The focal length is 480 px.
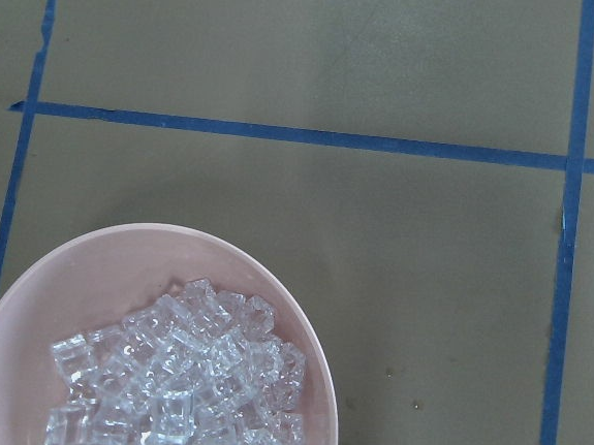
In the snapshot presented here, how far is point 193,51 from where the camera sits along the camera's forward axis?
0.362 meters

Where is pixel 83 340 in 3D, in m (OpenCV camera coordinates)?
(-0.140, 0.077, 0.311)

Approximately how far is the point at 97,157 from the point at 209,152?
88mm

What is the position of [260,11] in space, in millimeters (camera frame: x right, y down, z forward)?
(-27, -160, 358)

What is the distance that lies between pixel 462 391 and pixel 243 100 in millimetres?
252

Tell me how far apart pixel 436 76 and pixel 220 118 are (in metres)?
0.158

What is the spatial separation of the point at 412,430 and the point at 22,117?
37.2 cm

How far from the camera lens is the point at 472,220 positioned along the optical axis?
0.326 m

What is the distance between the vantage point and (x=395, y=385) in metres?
0.321

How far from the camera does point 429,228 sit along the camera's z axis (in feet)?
1.077

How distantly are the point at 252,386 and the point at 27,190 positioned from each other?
23.6cm

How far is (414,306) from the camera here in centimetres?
32.5

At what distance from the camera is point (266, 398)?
0.938ft

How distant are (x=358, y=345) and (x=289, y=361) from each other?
6.0 centimetres

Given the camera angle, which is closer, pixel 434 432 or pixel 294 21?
pixel 434 432

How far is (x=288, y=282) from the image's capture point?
336mm

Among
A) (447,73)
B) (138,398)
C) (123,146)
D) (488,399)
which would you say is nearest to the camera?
(138,398)

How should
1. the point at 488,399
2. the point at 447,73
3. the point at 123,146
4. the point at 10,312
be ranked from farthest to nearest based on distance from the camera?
1. the point at 123,146
2. the point at 447,73
3. the point at 488,399
4. the point at 10,312

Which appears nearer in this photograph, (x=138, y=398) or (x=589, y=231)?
(x=138, y=398)

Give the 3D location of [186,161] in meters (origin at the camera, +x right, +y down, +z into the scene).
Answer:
(-0.082, -0.045, 0.353)

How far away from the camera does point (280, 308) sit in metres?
0.279

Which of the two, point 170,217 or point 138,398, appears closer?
point 138,398

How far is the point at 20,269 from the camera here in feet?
1.186
